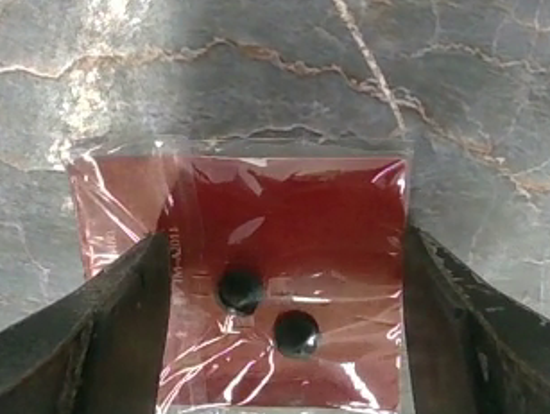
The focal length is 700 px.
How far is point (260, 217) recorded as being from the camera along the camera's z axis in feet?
0.485

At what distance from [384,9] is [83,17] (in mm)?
58

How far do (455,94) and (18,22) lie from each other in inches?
3.42

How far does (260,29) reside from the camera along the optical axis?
134 mm

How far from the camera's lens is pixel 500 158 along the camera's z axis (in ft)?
0.469

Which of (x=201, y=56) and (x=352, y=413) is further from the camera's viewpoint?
(x=352, y=413)

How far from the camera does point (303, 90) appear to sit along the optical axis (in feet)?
0.455

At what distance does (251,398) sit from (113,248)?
4.8cm

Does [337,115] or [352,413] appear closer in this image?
[337,115]

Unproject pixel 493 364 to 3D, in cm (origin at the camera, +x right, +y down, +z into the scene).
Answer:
(2.6, 1.9, 8.3)

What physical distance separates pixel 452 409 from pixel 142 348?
0.169 ft

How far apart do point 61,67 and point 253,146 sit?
0.041m

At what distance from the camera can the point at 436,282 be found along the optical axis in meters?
0.115

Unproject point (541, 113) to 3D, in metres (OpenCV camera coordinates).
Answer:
(0.054, -0.019, 0.139)

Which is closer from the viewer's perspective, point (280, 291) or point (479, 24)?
point (479, 24)

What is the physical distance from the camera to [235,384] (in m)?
0.165

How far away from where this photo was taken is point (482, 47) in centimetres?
13.4

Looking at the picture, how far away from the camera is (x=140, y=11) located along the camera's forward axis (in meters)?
0.134

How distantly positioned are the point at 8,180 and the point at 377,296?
0.082 meters

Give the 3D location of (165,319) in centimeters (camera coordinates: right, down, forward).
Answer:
(-2.2, 2.2, 14.2)

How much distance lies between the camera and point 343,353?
0.160 metres
